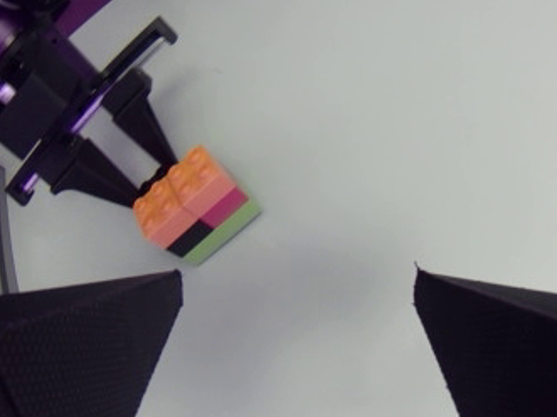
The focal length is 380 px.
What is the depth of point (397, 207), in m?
0.245
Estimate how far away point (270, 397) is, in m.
0.210
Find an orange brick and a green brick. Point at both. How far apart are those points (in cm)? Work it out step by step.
Orange brick: at (201, 182), depth ≈ 22.3 cm
Green brick: at (229, 227), depth ≈ 25.2 cm
Offset in the image plane ≈ 3.2 cm
Depth offset = 25.2 - 22.3 = 2.9 cm
Straight-line distance = √(offset in the image plane² + depth offset²) = √(3.2² + 2.9²) = 4.3 cm
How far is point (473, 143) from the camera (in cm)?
25.0
